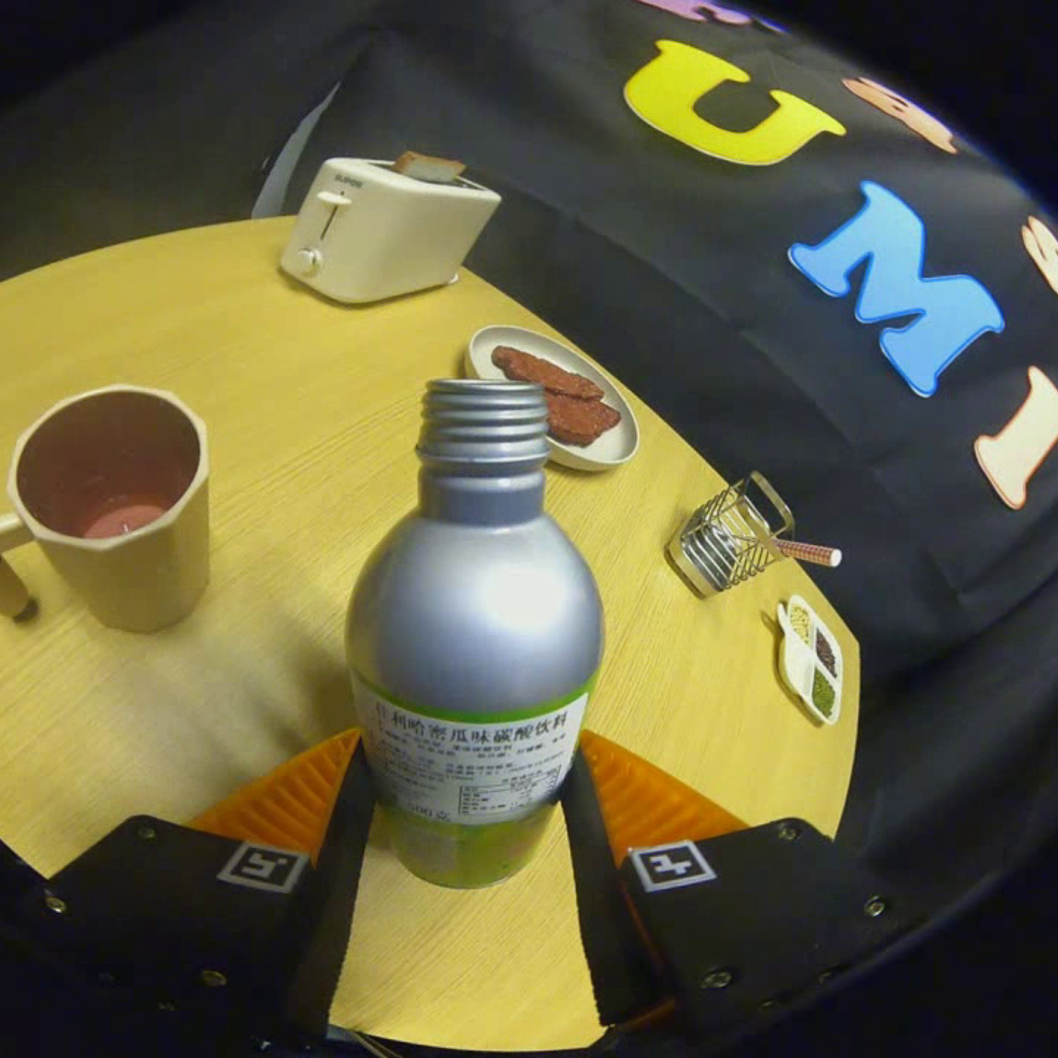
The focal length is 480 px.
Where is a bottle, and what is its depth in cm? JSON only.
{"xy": [472, 619], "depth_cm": 8.8}
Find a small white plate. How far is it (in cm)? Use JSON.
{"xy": [589, 457], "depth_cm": 38.9}
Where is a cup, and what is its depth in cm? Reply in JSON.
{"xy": [106, 482], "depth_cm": 18.6}
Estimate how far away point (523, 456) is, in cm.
9.0
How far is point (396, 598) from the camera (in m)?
0.092
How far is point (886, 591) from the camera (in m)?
0.597
